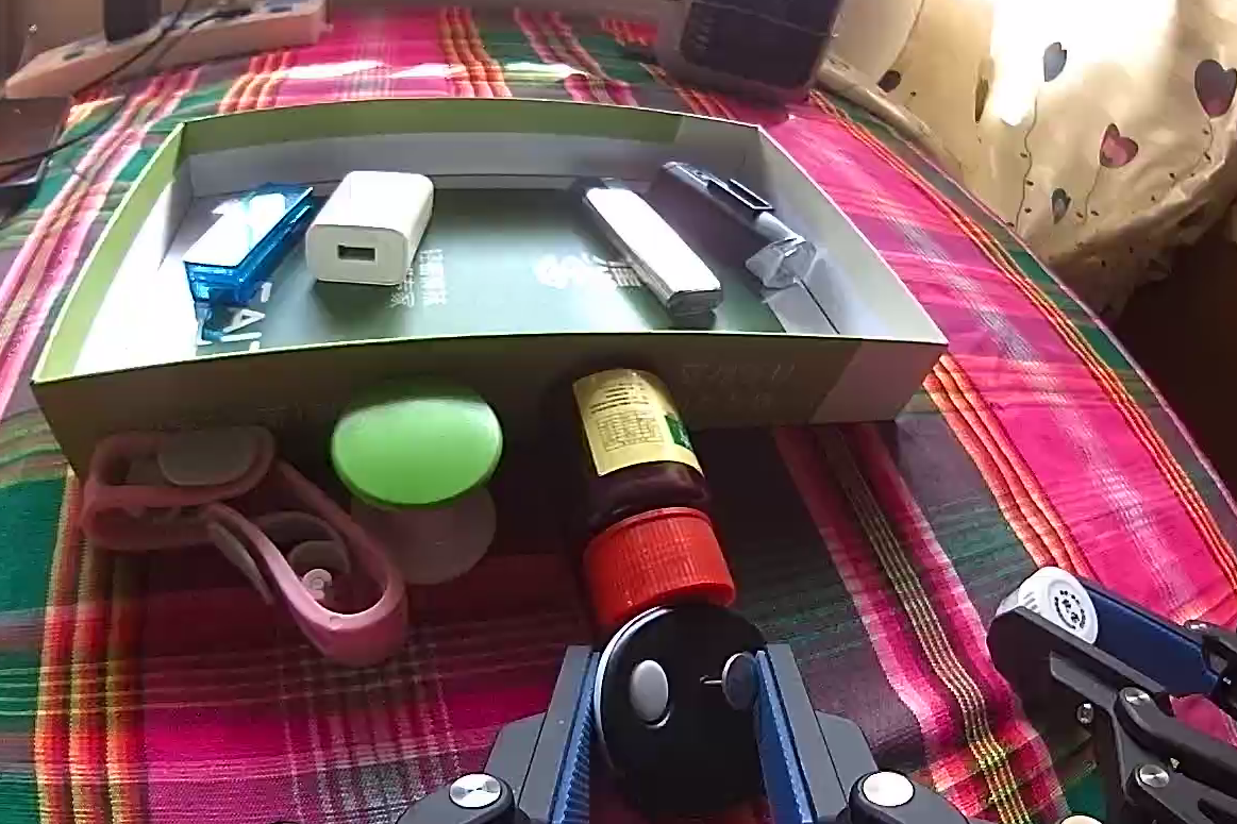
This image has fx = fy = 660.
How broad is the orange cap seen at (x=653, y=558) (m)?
0.018 metres.
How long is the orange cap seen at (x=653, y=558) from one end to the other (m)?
0.026 metres.
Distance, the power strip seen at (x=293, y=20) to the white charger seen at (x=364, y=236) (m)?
0.316 metres.
